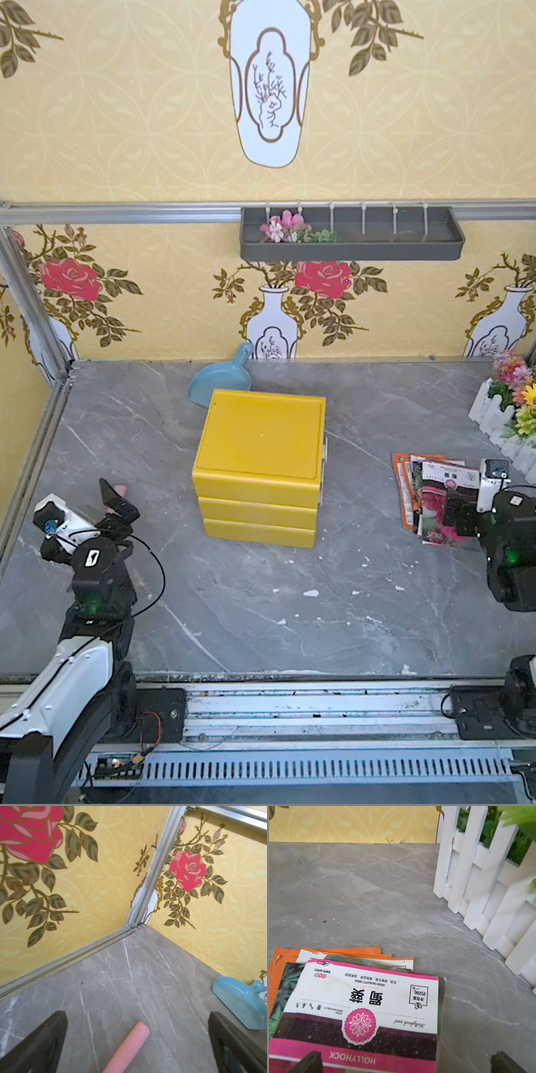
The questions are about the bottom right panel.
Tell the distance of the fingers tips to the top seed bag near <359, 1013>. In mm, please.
59 mm
